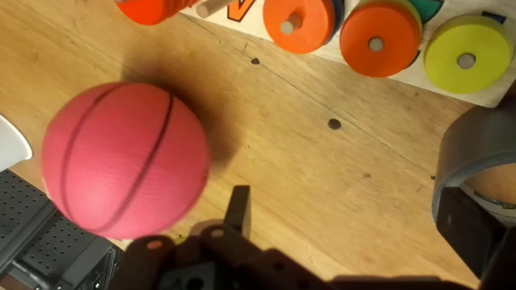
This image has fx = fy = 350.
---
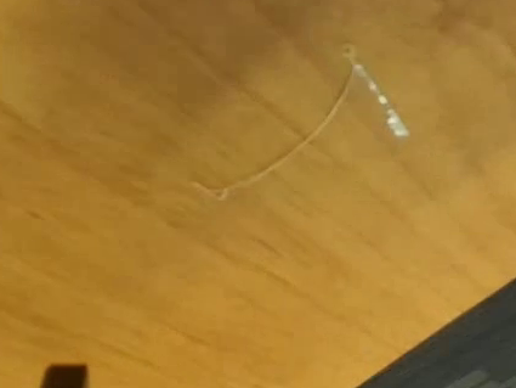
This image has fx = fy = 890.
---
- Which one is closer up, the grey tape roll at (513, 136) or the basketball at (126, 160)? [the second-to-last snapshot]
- the grey tape roll
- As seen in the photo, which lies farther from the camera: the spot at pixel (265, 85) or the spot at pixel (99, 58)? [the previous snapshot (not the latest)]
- the spot at pixel (99, 58)
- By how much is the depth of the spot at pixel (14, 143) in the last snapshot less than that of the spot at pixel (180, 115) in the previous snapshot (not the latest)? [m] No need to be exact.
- 0.06 metres
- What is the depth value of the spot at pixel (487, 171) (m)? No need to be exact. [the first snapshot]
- 0.22 metres
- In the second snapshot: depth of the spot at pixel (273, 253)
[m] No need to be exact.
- 0.26 metres
